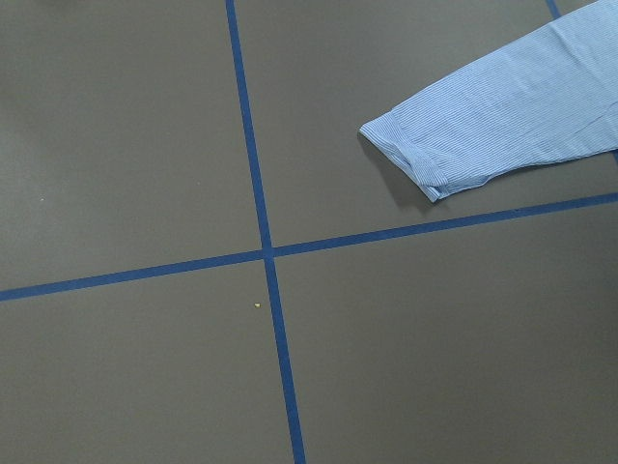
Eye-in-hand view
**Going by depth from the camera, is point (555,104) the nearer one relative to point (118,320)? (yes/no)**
No

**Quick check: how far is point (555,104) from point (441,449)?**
39.7cm

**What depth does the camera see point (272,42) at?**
52.7cm

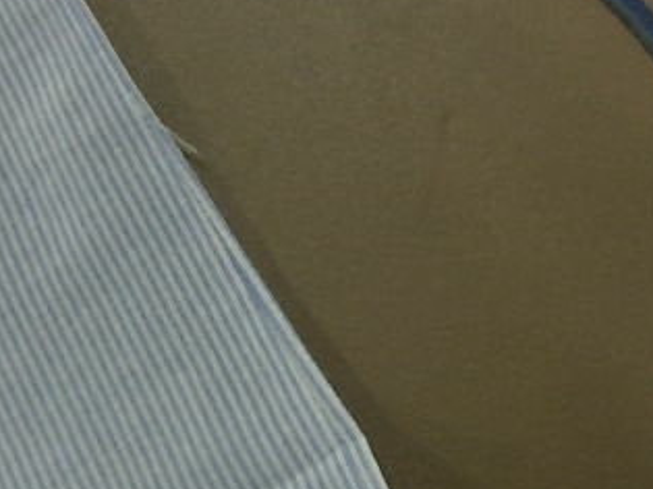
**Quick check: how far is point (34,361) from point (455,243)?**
9.6cm

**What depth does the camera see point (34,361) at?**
21.4cm

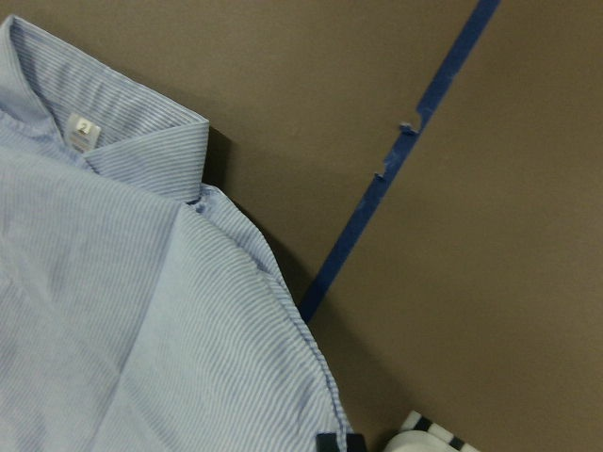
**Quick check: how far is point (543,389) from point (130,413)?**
21.8cm

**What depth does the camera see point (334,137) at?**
25.3cm

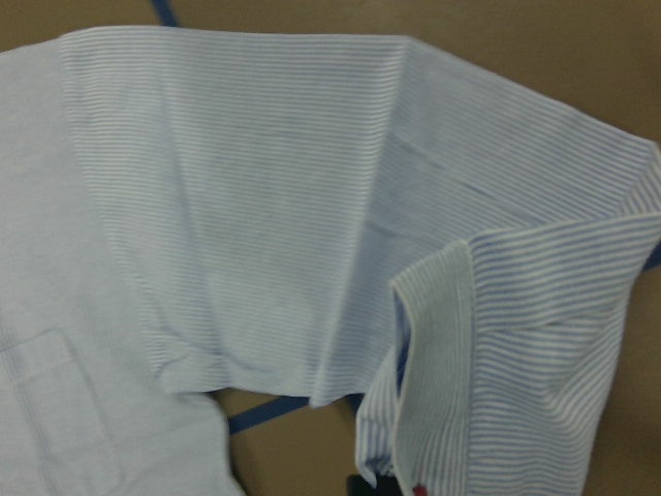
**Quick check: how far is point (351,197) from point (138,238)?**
13.3cm

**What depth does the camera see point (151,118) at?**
27.7cm

